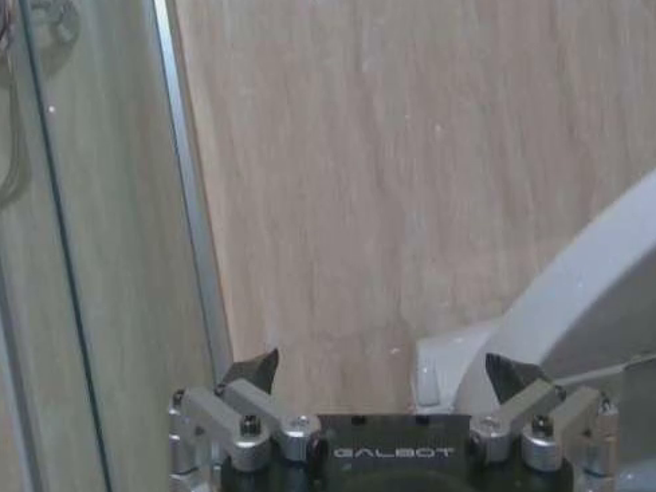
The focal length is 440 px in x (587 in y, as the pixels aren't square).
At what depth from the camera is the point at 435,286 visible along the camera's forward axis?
2.817ft

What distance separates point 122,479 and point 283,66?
582 mm

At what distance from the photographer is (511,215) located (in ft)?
2.740

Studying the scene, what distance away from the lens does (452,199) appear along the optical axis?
845 mm

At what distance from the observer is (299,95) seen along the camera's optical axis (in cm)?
85.7

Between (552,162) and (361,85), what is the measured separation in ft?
1.285

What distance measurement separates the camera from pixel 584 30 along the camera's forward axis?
79.0cm

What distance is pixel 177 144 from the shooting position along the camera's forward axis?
0.841m

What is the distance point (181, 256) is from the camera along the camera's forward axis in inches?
32.32

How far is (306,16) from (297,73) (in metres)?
0.083

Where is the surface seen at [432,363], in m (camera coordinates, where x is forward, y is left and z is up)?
(0.685, -0.167, -0.141)

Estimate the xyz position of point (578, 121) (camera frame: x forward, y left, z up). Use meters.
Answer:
(0.806, -0.491, 0.183)

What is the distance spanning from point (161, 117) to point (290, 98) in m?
0.235

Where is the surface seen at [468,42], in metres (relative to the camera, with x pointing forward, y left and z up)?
(0.814, -0.272, 0.295)

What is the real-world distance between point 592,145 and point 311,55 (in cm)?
56.5

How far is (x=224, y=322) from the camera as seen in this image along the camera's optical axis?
2.938 feet

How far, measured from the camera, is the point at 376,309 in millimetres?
872

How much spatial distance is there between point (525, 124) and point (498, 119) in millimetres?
53
